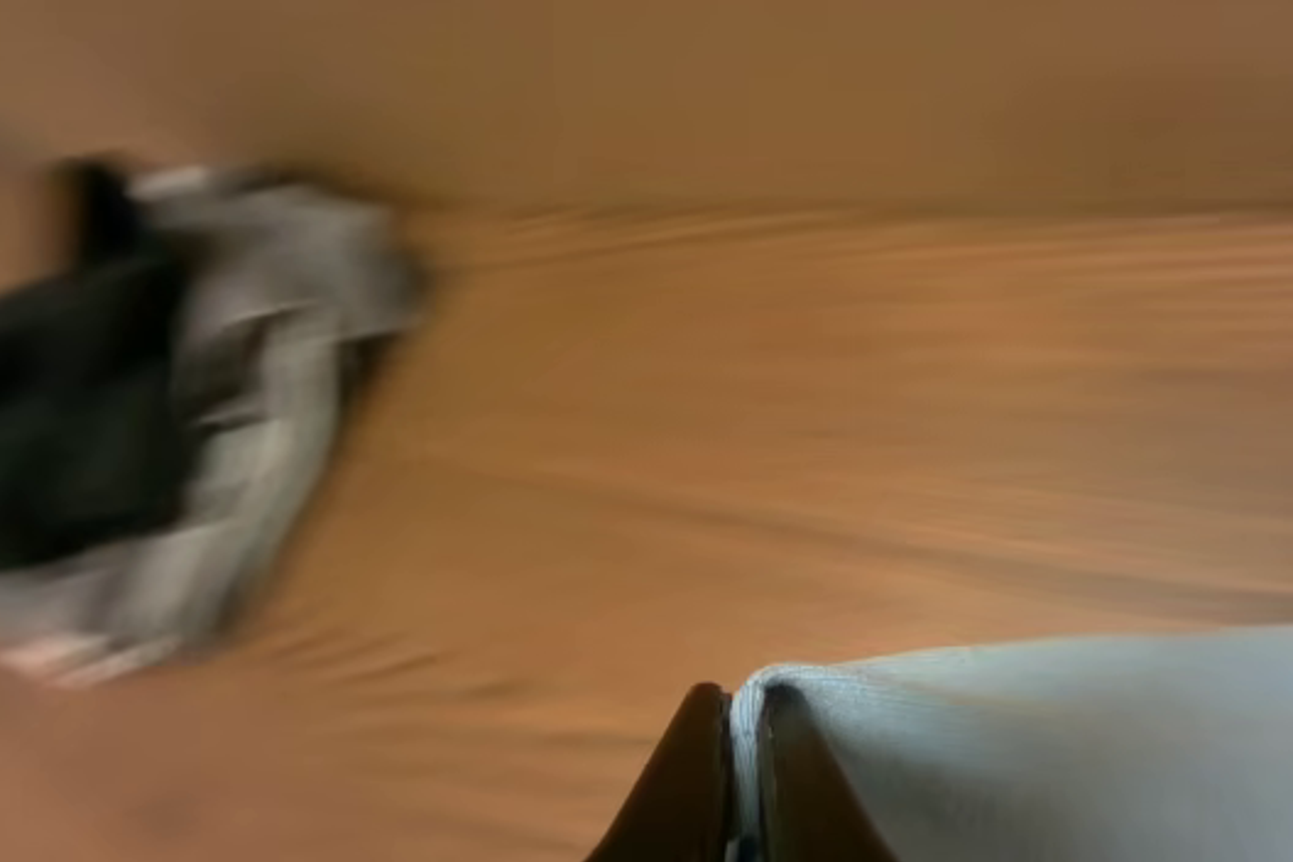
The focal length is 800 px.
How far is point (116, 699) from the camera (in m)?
0.418
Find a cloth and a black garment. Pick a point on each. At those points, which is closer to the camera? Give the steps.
Cloth: at (1264, 755), depth ≈ 23.9 cm
Black garment: at (77, 427), depth ≈ 38.3 cm
Compare the depths: 23.9 < 38.3
Closer to the camera: cloth
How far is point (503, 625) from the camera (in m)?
0.356
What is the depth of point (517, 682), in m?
0.340
